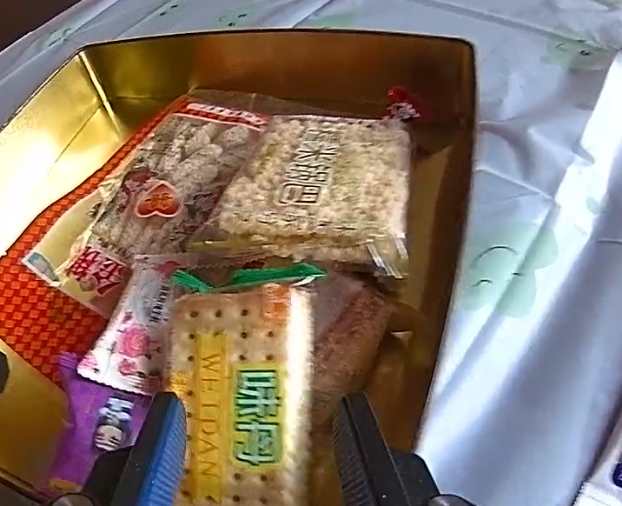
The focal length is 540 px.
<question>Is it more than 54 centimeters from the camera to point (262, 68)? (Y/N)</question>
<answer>N</answer>
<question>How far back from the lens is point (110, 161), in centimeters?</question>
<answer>Roughly 31.4 centimeters</answer>
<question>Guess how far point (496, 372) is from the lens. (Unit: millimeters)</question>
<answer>Roughly 209 millimeters</answer>
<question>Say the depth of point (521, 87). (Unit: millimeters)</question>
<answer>Roughly 312 millimeters</answer>
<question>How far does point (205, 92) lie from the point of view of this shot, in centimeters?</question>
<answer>Roughly 34.2 centimeters</answer>
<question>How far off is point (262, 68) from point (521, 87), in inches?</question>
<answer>Roughly 6.5 inches</answer>
